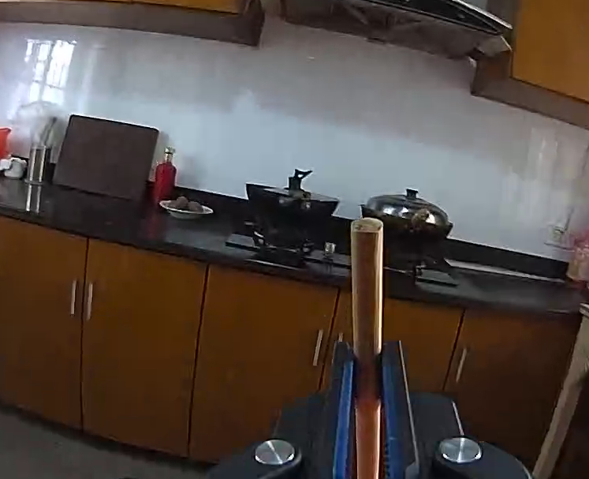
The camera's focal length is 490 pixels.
Input: Work out how far point (578, 234) is from the camera's viewpoint.
1) 9 feet
2) 6 feet
Output: 2)
Input: Work out how far point (31, 420) is from the camera's viewpoint.
1) 5 feet
2) 2 feet
Output: 1)
Input: Work out how far point (36, 20) is from the camera's viewpoint.
1) 4 feet
2) 6 feet
3) 2 feet
Output: 2)
Input: Work out how far point (572, 431) is from the camera's viewpoint.
1) 8 feet
2) 4 feet
3) 2 feet
Output: 2)
